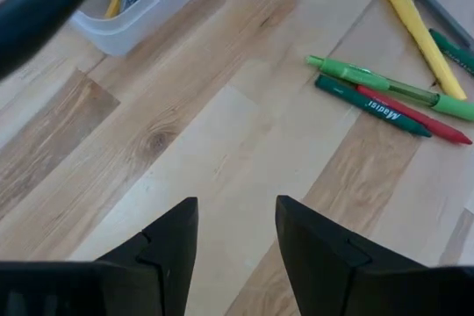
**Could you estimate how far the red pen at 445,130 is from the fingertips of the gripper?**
about 18.4 centimetres

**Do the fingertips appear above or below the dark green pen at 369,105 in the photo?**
below

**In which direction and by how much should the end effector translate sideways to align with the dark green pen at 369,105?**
10.0 centimetres right

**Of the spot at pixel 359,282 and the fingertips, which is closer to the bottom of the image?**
the spot at pixel 359,282

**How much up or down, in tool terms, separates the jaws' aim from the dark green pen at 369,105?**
2.4 centimetres up

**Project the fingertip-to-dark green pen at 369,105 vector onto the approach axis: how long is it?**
about 10.4 centimetres

